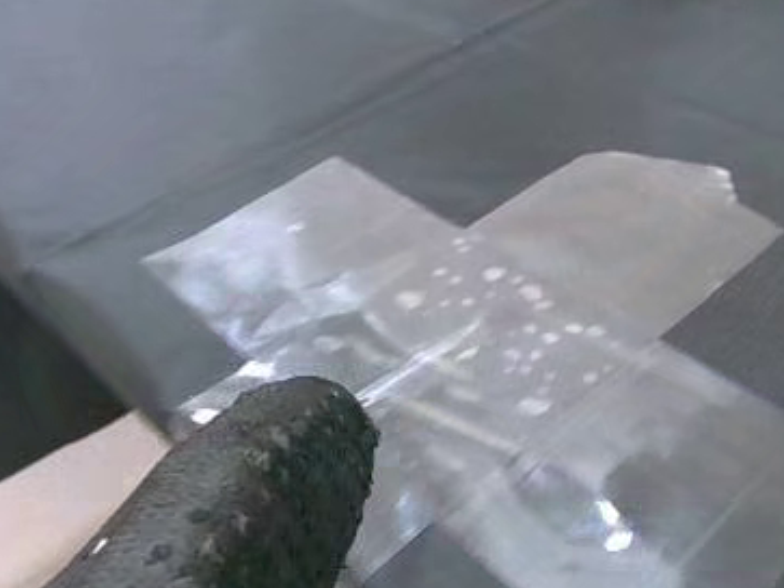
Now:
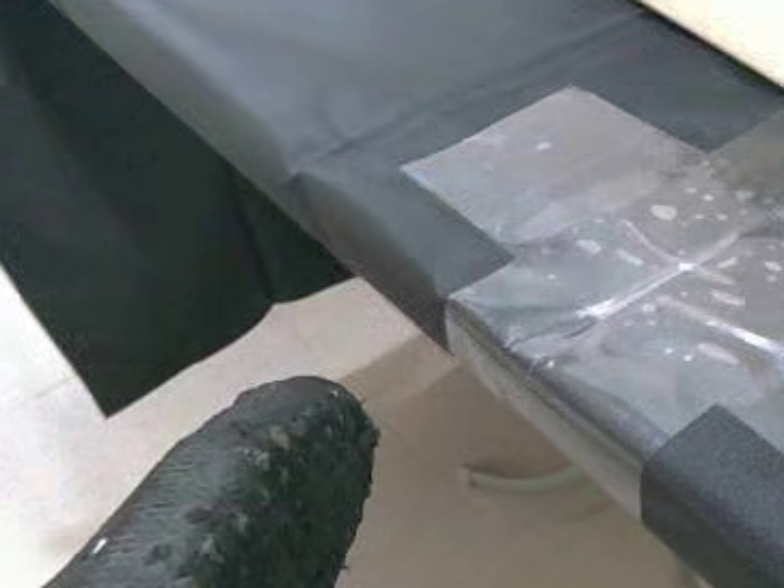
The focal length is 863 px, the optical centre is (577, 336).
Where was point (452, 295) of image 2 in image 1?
[180, 405]
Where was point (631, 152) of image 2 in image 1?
[385, 230]
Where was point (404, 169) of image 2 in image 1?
[145, 262]
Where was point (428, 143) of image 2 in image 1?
[176, 231]
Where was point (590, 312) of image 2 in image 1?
hidden
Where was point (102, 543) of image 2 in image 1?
on the gripper
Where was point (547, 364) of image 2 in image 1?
hidden
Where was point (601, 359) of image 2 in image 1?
hidden
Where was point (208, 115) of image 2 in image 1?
out of view
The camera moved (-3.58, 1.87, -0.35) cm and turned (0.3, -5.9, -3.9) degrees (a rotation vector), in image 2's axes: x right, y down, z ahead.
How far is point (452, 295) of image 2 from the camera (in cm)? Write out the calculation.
In image 1: (180, 405)
Lens distortion: small
Without the rotation = (180, 405) rotated by (-0.3, 5.9, 3.9) degrees = (279, 384)
Parallax in x = 279 − 452 = -173 px
Pixels from centre = 279 − 577 = -298 px
Depth = (focal length × move right − pixels from centre × move ahead) / parallax = (863 × (-3.58) − (-298) × (-0.35)) / (-173) = (-3089.54 − 104.3) / (-173) = -3193.84 / (-173) = 18.5 cm
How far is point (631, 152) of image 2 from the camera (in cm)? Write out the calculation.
In image 1: (385, 230)
Lens distortion: small
Without the rotation = (385, 230) rotated by (-0.3, 5.9, 3.9) degrees = (484, 227)
Parallax in x = 484 − 631 = -147 px
Pixels from centre = 484 − 577 = -93 px
Depth = (focal length × move right − pixels from centre × move ahead) / parallax = (863 × (-3.58) − (-93) × (-0.35)) / (-147) = (-3089.54 − 32.55) / (-147) = -3122.09 / (-147) = 21.2 cm
